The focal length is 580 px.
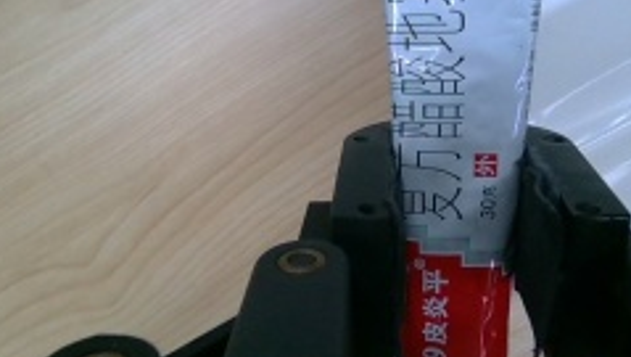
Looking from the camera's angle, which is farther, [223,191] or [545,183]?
[223,191]

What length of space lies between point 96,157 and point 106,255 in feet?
0.167

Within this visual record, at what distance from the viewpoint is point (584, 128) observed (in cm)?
25.8

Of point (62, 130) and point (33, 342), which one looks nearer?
point (62, 130)

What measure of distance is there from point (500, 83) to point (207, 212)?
22.9 cm

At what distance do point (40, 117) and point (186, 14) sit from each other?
0.290 ft

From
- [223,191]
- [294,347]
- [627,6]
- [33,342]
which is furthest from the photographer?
[33,342]

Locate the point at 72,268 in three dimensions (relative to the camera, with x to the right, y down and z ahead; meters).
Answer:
(-0.122, 0.046, 0.314)

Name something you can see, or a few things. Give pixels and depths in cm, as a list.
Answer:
- tube (465, 85): 8.6 cm

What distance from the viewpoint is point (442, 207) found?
94 millimetres

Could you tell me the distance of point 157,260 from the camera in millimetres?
307

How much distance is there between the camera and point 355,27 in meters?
0.265

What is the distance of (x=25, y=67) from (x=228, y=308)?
15.2cm

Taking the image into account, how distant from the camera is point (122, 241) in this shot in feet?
1.006

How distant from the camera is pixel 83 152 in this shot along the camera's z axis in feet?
0.977

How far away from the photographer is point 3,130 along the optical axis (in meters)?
0.301

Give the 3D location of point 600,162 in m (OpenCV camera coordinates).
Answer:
(0.138, -0.008, 0.261)

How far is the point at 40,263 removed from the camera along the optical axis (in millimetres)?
316
